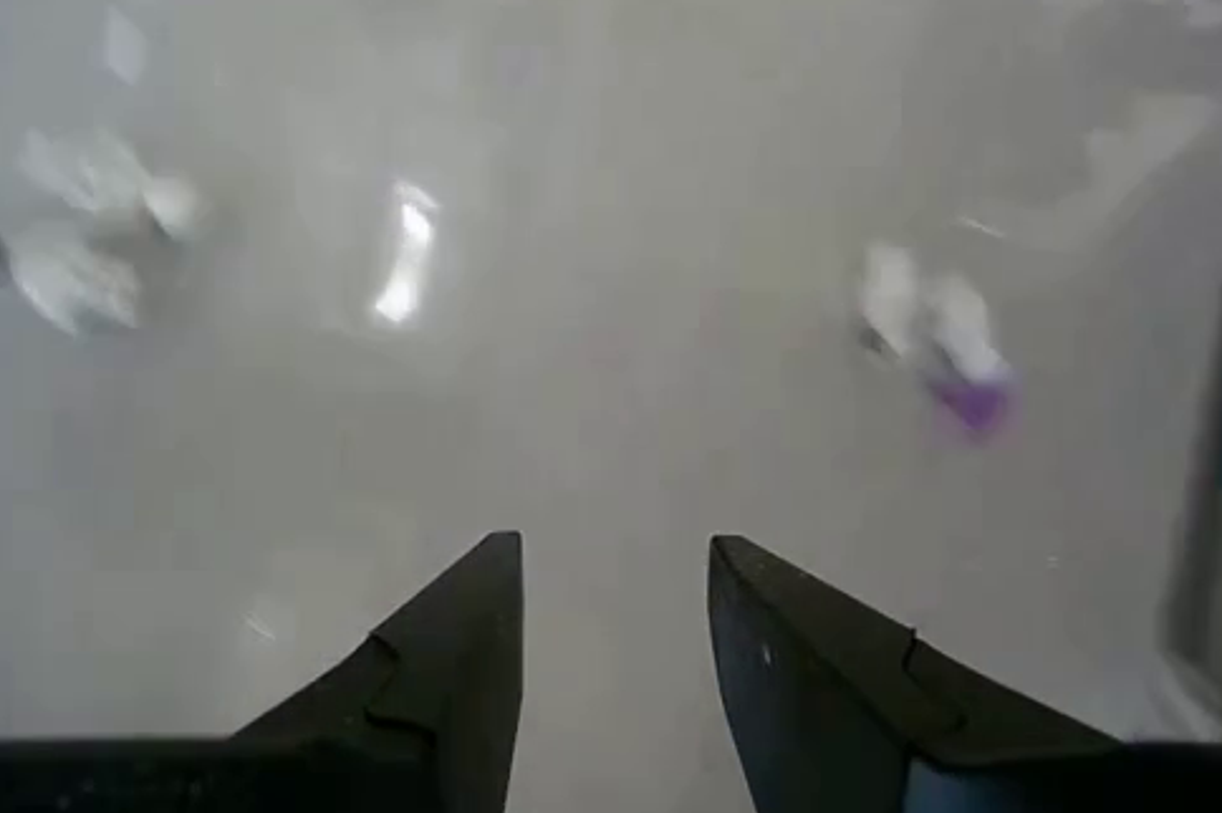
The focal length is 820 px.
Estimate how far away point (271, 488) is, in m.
0.197
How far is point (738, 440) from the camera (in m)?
0.241
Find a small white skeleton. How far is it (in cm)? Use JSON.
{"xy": [74, 281], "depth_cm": 17.7}
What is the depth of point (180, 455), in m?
0.190
